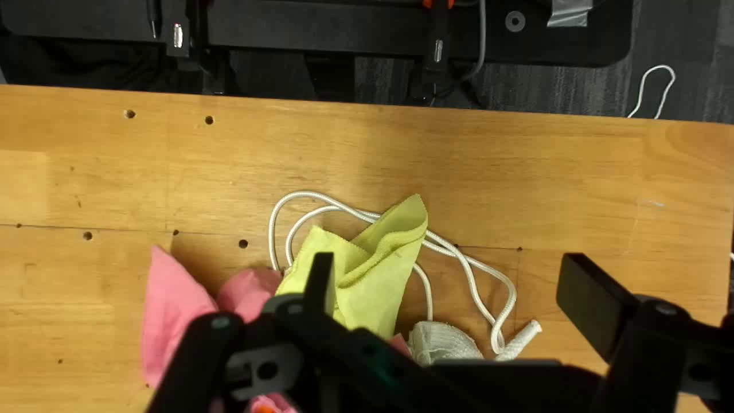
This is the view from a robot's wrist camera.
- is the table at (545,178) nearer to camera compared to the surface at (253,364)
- no
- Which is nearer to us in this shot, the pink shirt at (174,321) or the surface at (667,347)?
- the surface at (667,347)
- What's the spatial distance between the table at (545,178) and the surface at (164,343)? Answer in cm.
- 41.6 cm
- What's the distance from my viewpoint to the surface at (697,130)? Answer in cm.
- 43.9 cm
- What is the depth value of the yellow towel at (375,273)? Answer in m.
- 0.369 m
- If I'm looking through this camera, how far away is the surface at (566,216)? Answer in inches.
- 17.4 in
